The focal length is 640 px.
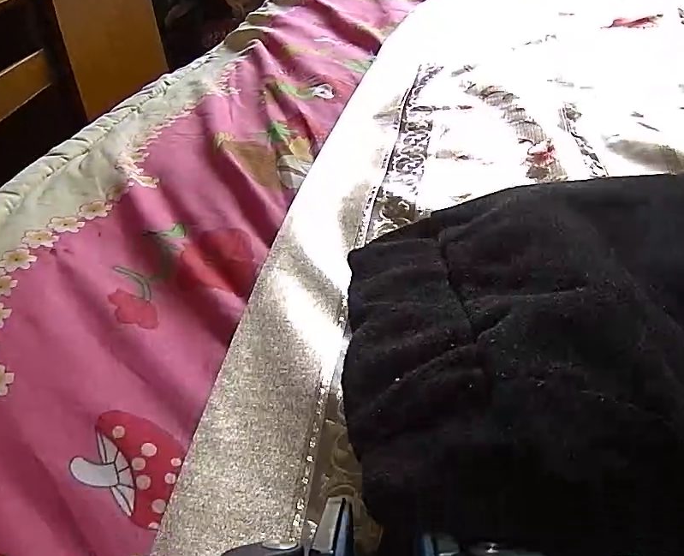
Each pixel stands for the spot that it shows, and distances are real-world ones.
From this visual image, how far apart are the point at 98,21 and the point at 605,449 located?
1.23 metres

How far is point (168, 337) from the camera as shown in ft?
0.91

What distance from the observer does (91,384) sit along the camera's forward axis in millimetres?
253

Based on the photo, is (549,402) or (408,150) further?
(408,150)

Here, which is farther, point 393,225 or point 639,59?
point 639,59

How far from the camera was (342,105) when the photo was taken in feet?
1.63

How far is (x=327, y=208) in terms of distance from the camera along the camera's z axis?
13.76 inches

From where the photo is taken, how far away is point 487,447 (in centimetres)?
13.5

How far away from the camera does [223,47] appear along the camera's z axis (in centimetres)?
85.0

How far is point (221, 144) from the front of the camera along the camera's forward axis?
437 mm

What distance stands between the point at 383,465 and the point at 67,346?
0.18m

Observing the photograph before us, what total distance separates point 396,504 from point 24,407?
0.587ft

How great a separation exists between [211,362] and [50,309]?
10.3 centimetres

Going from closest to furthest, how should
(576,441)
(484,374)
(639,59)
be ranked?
(576,441), (484,374), (639,59)

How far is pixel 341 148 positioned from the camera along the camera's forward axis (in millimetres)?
419

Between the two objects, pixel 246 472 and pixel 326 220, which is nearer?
pixel 246 472

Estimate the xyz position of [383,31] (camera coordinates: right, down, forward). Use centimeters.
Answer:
(4.6, -29.5, 71.9)

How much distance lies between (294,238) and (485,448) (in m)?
0.21

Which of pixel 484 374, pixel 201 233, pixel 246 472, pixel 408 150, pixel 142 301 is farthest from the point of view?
pixel 408 150

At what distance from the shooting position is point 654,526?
0.393 feet

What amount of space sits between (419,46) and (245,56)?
0.21 meters

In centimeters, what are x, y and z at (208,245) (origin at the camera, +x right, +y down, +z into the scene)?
(-7.1, -1.8, 33.7)

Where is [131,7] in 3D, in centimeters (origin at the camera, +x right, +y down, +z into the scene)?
(-43.8, -57.2, 119.7)
